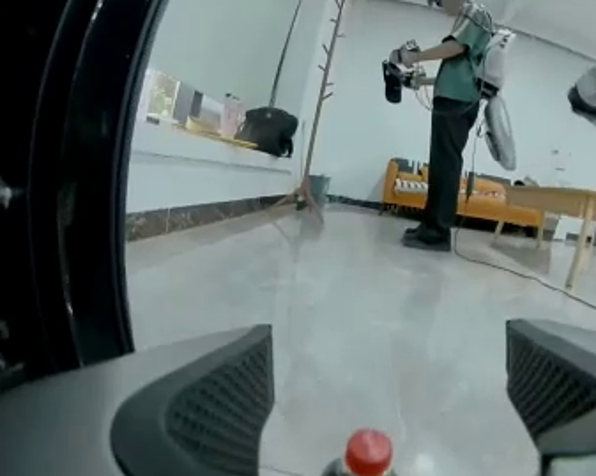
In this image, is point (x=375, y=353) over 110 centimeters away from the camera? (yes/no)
No.

